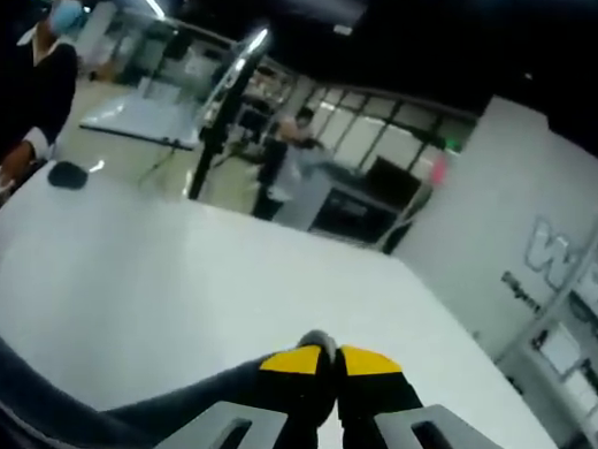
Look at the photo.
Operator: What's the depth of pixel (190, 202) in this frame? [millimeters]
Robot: 498 mm.
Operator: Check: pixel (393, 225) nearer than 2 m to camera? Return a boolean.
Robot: False
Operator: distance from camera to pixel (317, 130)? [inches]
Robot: 213.9 in.
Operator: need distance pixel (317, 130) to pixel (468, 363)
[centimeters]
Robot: 561.0 cm.
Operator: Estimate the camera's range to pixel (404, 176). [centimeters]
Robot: 312.7 cm.
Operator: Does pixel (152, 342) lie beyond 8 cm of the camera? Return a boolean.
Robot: True
